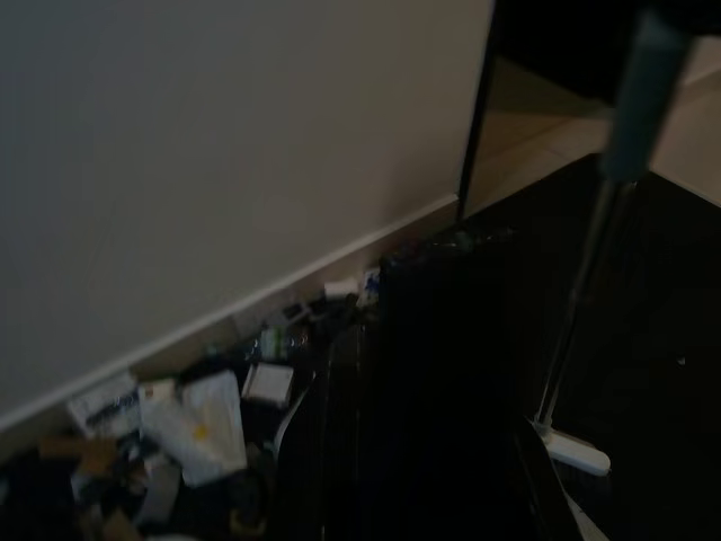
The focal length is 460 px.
How far is point <402, 145> from me, looking through this camera?
Options: 80 cm | 174 cm
Answer: 80 cm
Point <464, 116> nearer to the lens than point <72, 486>?
Options: Yes | No
Answer: No
nearer the camera? point <45, 123> or point <44, 388>
Options: point <45, 123> | point <44, 388>
Answer: point <45, 123>
what is distance of point <65, 382> to the camera
Options: 142 cm | 71 cm | 286 cm
Answer: 71 cm
I want to know how far point <118, 353> is from the camera.
Options: 252 cm | 73 cm | 39 cm | 135 cm
Answer: 73 cm
From point <45, 123>, how far is point <402, 145>?
Options: 52 cm | 31 cm
Answer: 52 cm
